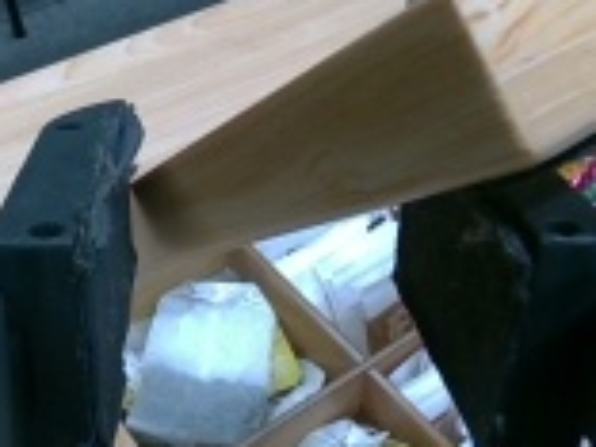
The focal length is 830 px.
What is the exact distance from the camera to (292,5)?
52.2cm

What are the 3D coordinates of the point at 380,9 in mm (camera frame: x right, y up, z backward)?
(50, 134, -522)

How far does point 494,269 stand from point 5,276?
0.048 metres

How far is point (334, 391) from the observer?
9.32 inches

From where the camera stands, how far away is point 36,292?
7.8cm

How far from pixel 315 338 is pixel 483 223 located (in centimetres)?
17.5

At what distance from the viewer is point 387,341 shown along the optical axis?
0.872ft

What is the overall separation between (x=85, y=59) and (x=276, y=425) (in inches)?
12.12

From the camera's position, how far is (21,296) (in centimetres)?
7.8

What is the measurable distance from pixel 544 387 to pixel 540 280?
13 millimetres

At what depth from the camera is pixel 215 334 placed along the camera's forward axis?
0.259 m

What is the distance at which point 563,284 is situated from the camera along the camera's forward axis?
0.080m

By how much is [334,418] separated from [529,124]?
190 mm

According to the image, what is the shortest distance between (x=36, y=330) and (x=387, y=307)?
198 millimetres

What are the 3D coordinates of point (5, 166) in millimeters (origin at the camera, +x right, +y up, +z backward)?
(-146, 29, -401)

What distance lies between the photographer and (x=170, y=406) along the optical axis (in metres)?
0.239

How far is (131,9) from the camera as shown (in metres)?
1.727

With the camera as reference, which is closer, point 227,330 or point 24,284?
point 24,284

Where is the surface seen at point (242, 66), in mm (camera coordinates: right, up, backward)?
(-33, 90, -471)
